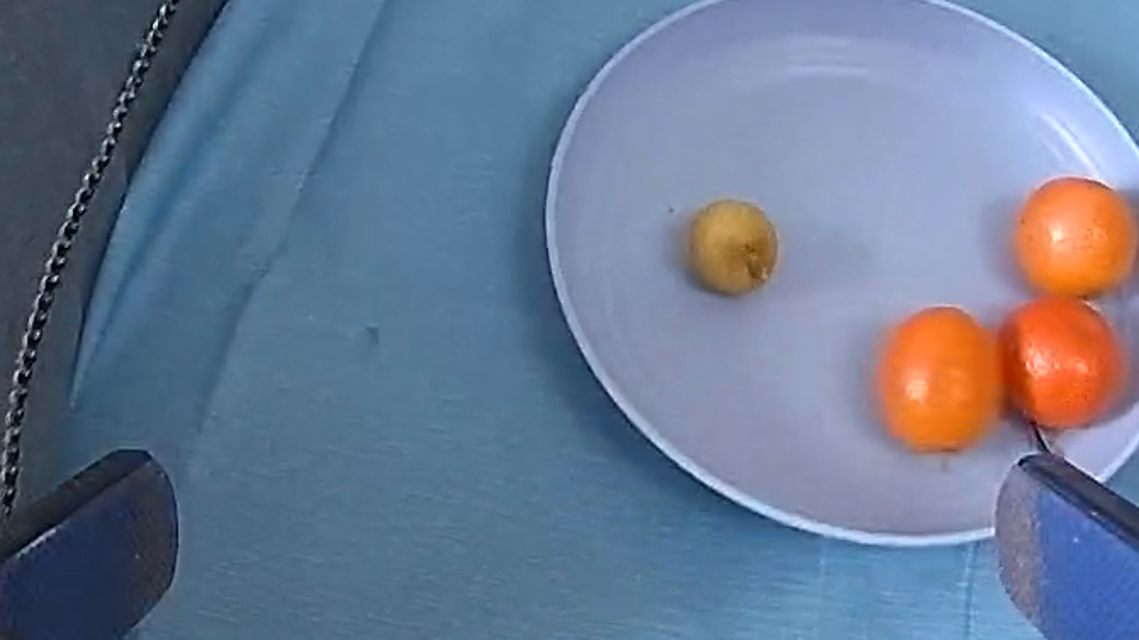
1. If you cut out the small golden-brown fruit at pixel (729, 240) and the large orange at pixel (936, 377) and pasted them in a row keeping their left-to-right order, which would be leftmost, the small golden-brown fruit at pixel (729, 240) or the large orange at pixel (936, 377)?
the small golden-brown fruit
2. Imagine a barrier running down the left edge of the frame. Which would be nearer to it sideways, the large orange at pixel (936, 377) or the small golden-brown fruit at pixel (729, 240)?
the small golden-brown fruit
